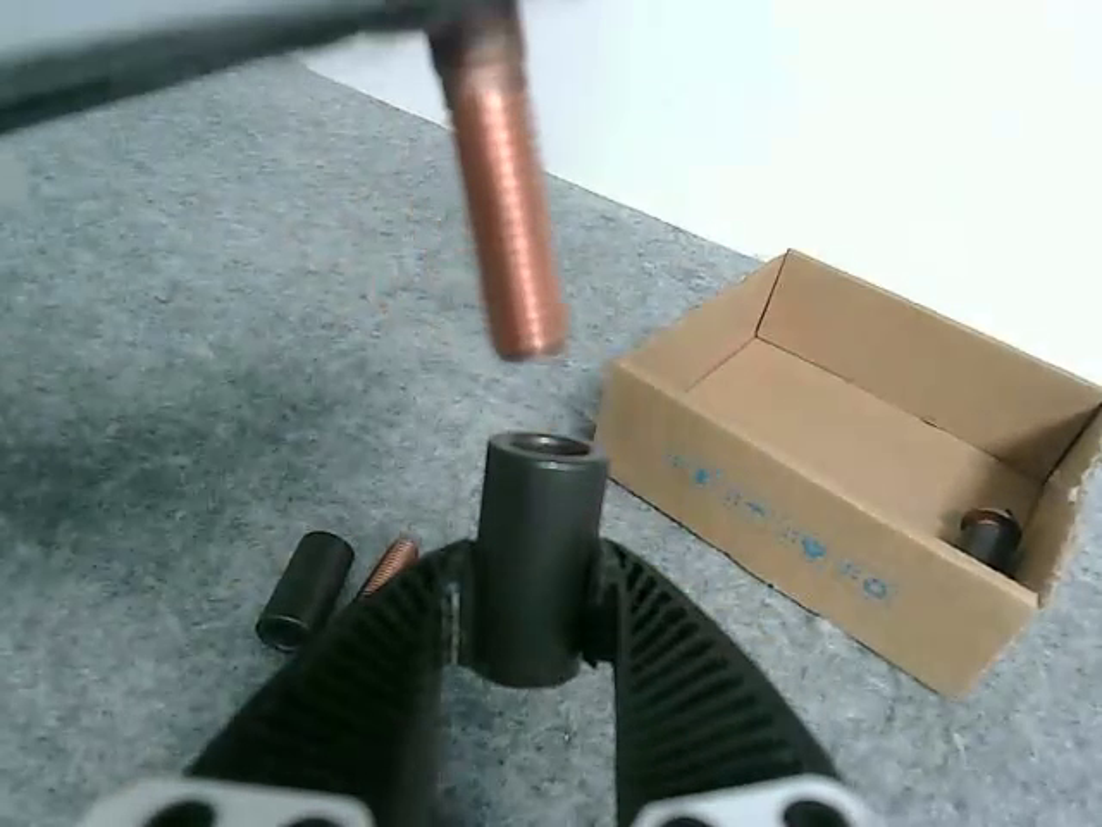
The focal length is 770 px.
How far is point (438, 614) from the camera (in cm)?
10.7
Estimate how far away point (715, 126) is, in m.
0.461
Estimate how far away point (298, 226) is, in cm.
42.5
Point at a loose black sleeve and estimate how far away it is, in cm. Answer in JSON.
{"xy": [305, 590], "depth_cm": 22.8}
